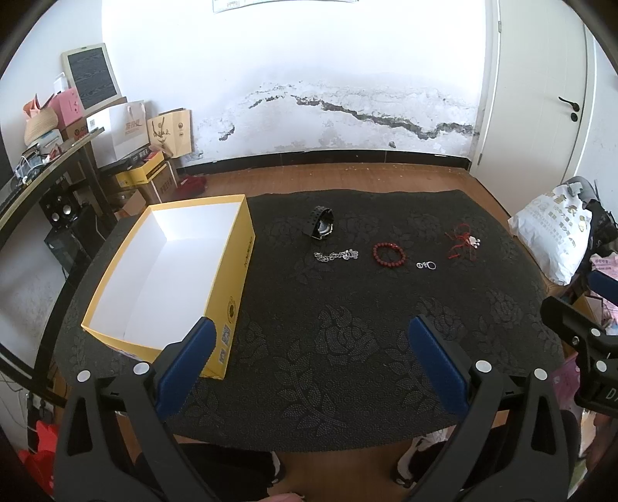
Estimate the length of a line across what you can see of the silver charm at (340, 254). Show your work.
Physical span ≈ 8.4 cm
Endpoints: (315, 257), (358, 253)
Span in the image = √((358 - 315)² + (257 - 253)²) = 43 px
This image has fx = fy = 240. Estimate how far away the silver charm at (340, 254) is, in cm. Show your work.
Distance from the camera = focal length · physical span / span in the image = 240 · 8.4 / 43 = 46.9 cm
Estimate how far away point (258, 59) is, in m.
1.121
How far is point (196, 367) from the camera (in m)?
0.084
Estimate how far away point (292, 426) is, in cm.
24.6
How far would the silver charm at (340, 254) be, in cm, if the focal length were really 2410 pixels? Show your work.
Distance from the camera = focal length · physical span / span in the image = 2410 · 8.4 / 43 = 470.8 cm
